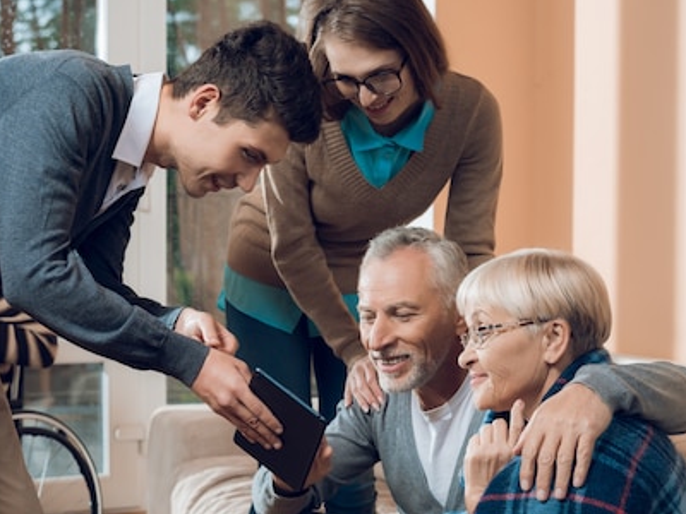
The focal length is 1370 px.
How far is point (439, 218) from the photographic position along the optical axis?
183 inches

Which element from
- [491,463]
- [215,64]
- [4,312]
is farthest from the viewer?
[4,312]

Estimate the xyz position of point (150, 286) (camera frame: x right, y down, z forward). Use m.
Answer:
(-0.63, 0.10, 4.46)

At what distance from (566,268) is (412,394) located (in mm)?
643

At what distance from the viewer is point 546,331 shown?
1748mm

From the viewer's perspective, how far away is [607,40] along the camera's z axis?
4235 millimetres

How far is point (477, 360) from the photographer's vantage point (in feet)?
5.88

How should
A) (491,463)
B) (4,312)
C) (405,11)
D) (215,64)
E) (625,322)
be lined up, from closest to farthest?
(491,463), (215,64), (405,11), (4,312), (625,322)

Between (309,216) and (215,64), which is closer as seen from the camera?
(215,64)

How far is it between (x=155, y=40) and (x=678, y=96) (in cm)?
165

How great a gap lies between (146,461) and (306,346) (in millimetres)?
1476

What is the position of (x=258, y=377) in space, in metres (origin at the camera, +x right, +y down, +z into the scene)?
(-0.13, 0.18, 2.03)

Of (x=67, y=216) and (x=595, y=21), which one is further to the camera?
(x=595, y=21)

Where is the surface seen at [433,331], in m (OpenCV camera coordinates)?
(0.15, 0.12, 2.29)

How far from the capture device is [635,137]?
4.11 metres

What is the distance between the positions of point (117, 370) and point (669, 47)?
77.7 inches

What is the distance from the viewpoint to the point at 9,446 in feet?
7.61

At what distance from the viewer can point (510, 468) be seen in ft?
5.10

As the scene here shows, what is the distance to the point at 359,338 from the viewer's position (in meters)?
2.60

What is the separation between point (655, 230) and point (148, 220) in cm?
161

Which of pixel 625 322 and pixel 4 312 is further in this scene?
pixel 625 322

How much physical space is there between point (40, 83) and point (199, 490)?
71.3 inches

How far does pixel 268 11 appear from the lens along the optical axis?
15.3ft
